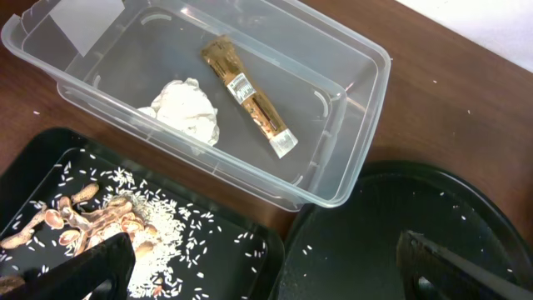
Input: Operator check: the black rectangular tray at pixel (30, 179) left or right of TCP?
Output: Left.
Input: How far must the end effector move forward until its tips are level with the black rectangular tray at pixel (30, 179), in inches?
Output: About 6.3 in.
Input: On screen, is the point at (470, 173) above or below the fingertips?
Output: Above.
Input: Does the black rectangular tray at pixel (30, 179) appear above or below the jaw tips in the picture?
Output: Above.
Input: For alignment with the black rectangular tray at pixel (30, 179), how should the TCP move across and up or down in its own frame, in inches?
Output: 9.4 in to the left and 2.9 in down.
